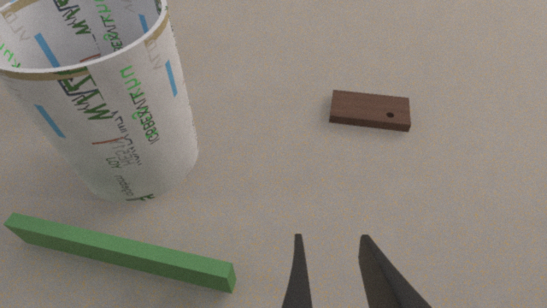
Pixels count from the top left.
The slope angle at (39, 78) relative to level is 88°.
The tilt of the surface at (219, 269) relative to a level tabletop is 0°.
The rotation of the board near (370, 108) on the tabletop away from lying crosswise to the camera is 11°.
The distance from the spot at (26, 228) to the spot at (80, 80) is 10.7 centimetres.
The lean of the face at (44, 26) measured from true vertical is 2°.
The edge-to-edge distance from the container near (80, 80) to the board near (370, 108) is 11.0 centimetres.
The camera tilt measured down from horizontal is 50°.
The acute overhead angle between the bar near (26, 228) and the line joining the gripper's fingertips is 13°.
